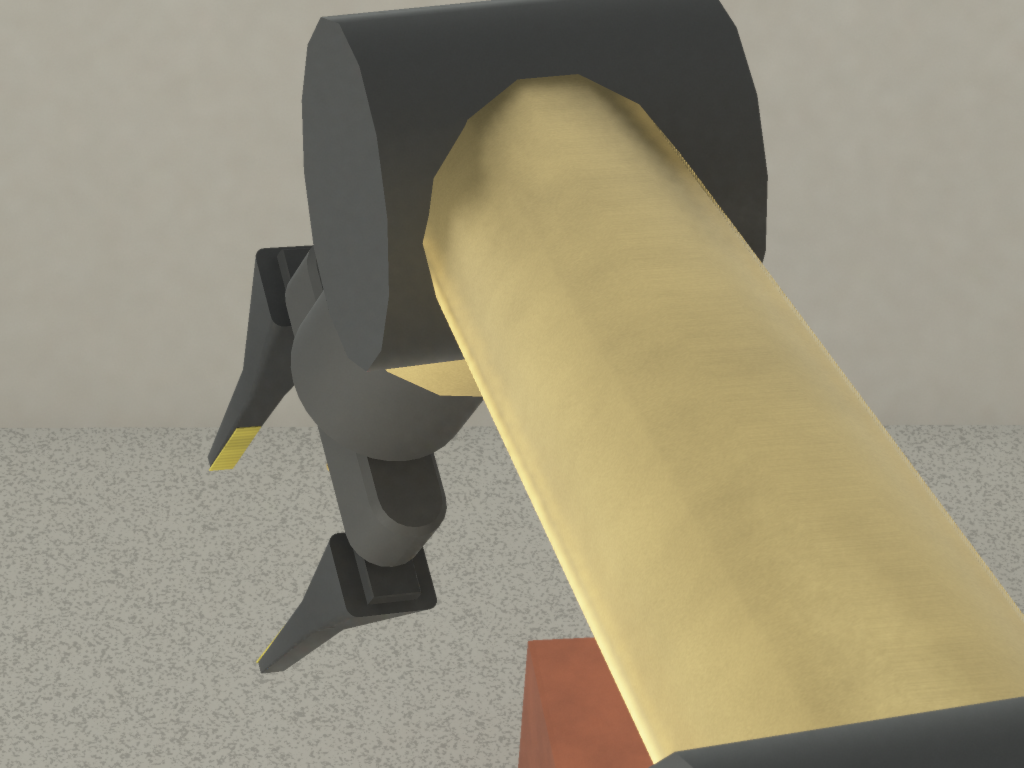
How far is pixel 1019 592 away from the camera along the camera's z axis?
128.82 inches

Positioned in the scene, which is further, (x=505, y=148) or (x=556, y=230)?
(x=505, y=148)

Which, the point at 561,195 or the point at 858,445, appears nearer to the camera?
the point at 858,445

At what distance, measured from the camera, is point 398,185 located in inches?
38.50

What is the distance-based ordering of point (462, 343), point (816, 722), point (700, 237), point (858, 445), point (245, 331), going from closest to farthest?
point (816, 722)
point (858, 445)
point (700, 237)
point (462, 343)
point (245, 331)

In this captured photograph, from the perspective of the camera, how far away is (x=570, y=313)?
84.0 centimetres

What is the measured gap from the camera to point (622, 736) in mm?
2709

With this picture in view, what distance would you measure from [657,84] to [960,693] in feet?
1.325

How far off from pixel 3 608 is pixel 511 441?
2361mm

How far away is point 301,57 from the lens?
3.167 m

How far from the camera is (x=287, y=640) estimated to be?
1228 millimetres

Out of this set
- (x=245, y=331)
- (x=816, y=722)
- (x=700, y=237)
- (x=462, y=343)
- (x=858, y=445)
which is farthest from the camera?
(x=245, y=331)

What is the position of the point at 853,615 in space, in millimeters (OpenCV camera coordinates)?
(65, 44, 659)

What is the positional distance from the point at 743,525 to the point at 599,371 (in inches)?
4.15

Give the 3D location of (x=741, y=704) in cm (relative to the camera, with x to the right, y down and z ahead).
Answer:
(4.4, 6.1, 65.9)

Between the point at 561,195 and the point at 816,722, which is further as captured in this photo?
the point at 561,195

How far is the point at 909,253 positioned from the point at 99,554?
2.720 ft

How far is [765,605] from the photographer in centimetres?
67.7

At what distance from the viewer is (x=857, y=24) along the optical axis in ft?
10.477

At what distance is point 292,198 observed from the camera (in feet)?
10.686

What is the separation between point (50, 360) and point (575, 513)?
8.544ft

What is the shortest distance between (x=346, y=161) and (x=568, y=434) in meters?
0.239

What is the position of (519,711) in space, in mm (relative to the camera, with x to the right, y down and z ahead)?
(7, 293, 3096)
